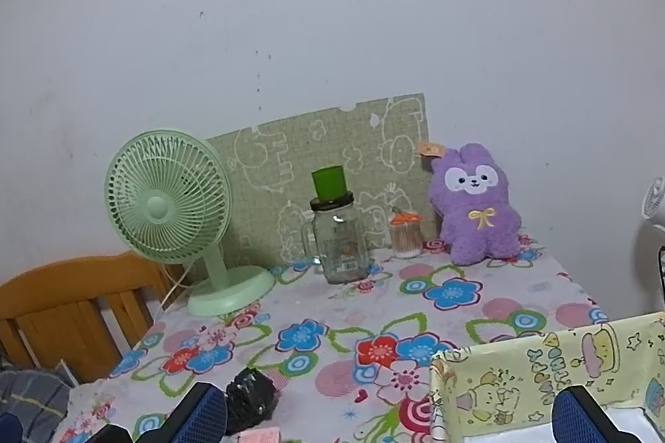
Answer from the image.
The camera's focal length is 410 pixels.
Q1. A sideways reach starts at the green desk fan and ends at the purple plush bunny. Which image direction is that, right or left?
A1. right

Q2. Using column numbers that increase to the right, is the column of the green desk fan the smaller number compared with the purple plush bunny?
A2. yes

